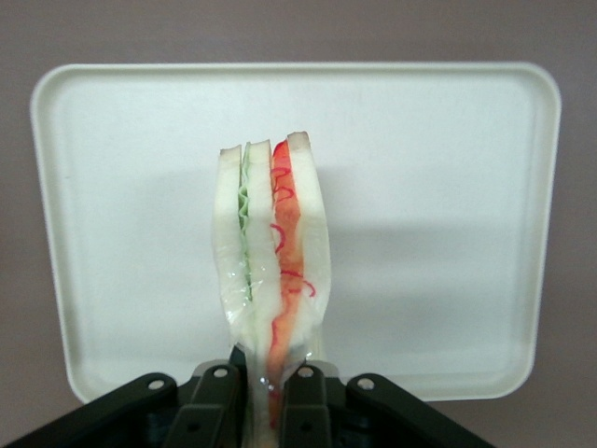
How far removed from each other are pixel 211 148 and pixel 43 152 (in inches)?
4.90

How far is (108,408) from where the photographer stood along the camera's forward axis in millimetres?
99

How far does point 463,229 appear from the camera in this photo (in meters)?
0.287

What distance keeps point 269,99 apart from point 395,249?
15.0cm

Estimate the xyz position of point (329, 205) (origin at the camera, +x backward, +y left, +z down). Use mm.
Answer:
(-280, -22, -18)

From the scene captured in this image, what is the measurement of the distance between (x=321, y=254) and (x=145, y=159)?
7.53 inches

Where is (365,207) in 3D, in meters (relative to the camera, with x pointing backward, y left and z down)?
(-0.281, -0.050, -0.016)

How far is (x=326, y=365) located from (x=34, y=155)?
27.4 cm

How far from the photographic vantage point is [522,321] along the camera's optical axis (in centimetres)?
30.2

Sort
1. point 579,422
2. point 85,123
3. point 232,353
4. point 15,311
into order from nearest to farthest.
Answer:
1. point 232,353
2. point 85,123
3. point 15,311
4. point 579,422

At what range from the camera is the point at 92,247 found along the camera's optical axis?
0.280m

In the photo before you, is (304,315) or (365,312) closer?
(304,315)

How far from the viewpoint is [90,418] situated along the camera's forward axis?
0.311 ft

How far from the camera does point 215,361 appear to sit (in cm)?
12.6

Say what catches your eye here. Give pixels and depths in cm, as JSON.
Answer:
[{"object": "sandwich", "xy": [270, 244], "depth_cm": 13.9}, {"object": "tray", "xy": [429, 205], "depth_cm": 28.3}]

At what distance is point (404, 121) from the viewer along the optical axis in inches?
10.67

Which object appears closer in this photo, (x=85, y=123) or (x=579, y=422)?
(x=85, y=123)

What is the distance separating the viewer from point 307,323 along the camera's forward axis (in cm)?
13.2
